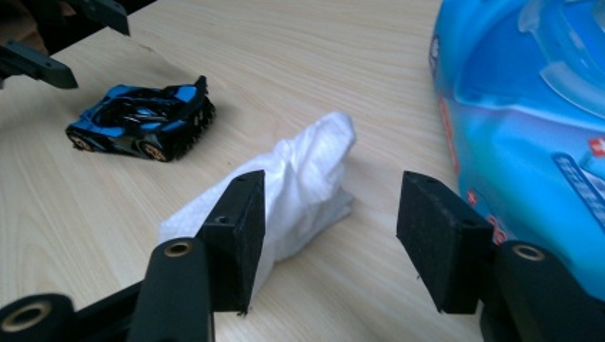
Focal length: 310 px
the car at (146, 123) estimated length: 12.6 cm.
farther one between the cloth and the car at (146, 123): The car.
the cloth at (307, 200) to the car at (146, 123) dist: 15.5 cm.
